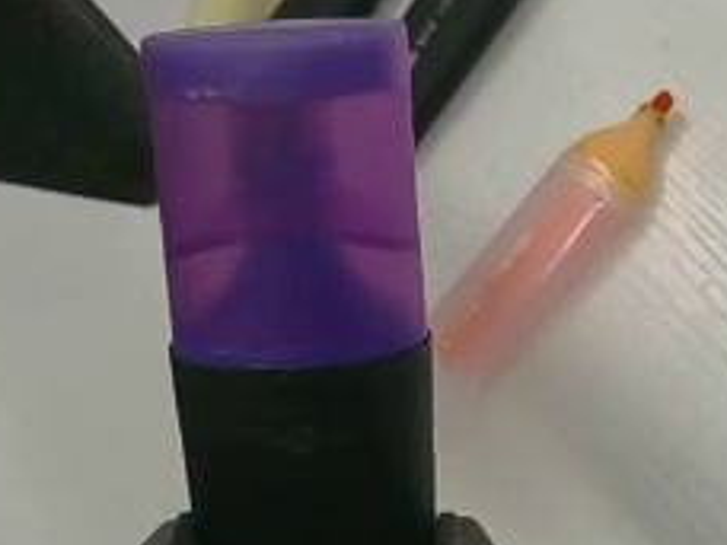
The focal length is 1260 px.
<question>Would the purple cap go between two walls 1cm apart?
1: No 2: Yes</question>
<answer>1: No</answer>
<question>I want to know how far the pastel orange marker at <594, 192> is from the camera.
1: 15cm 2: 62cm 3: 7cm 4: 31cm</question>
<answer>4: 31cm</answer>
